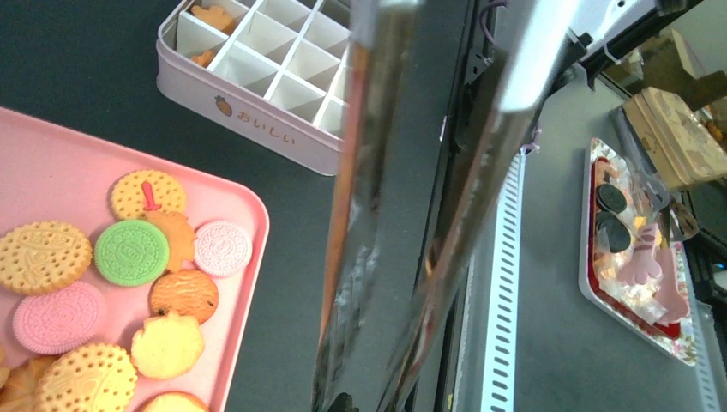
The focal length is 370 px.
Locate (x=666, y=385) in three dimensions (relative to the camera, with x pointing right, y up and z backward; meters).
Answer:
(0.379, -0.223, -0.466)

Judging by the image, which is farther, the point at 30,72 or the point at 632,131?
the point at 632,131

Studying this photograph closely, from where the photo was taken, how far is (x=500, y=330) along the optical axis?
0.378 meters

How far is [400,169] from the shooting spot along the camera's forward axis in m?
0.405

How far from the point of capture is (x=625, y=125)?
0.645 metres

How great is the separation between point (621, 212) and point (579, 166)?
97 mm

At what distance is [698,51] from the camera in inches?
97.37

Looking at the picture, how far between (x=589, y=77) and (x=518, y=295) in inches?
21.17

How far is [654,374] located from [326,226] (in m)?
0.461

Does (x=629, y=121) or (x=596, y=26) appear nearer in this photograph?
(x=596, y=26)

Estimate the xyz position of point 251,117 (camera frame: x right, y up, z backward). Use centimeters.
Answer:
(-9.6, 7.7, -31.1)

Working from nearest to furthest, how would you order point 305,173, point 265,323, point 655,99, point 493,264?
1. point 265,323
2. point 305,173
3. point 493,264
4. point 655,99

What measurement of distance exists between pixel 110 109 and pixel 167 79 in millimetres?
49

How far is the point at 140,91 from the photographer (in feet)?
1.003

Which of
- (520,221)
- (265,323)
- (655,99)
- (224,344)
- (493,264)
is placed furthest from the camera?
(655,99)

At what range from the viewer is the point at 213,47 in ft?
1.010

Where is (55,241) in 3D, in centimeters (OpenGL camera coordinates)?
(-19.3, -2.0, -22.9)

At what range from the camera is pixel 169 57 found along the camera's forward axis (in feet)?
0.907

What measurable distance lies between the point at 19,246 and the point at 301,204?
0.190 m

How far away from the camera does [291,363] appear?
279mm

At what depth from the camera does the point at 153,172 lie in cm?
27.7

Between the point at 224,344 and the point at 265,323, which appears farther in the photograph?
the point at 265,323

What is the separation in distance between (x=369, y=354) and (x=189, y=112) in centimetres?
25.5
